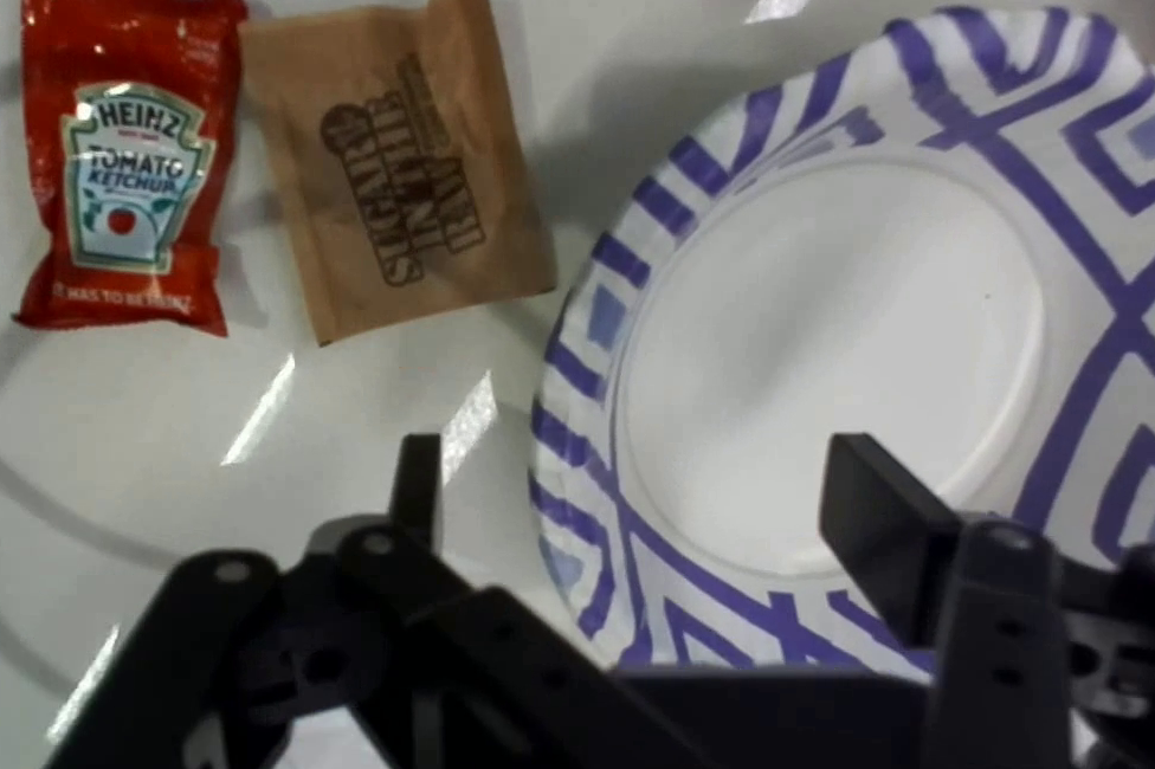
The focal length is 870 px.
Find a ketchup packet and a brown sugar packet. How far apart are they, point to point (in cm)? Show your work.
Ketchup packet: at (133, 156), depth ≈ 16.2 cm
Brown sugar packet: at (398, 162), depth ≈ 16.3 cm
Difference in the image plane ≈ 4.9 cm
Depth difference = 16.3 - 16.2 = 0.1 cm
Straight-line distance = sqrt(difference in the image plane^2 + depth difference^2) = sqrt(4.9^2 + 0.1^2) = 4.9 cm
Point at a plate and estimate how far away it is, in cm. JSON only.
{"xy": [843, 357], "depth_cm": 20.2}
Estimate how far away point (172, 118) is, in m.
0.16
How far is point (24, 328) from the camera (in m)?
0.18
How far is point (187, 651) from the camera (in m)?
0.10
